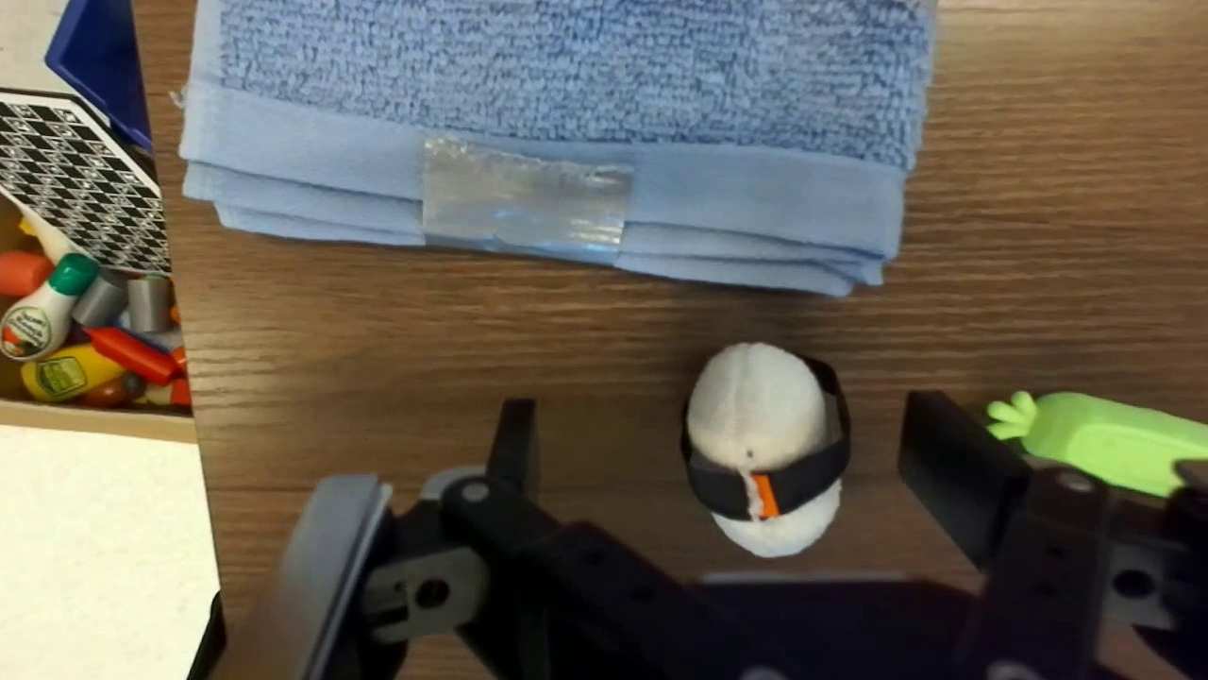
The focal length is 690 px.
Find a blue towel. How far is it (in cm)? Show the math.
Location: (748, 97)
Edge pixels: (182, 144), (917, 144)
Apparent size = 917 - 182 = 735 px
Actual size ≈ 16.1 cm
Depth = focal length * actual size / apparent size = 690 * 16.1 / 735 = 15.1 cm
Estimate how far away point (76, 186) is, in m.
0.649
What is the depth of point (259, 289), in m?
0.189
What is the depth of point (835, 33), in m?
0.146
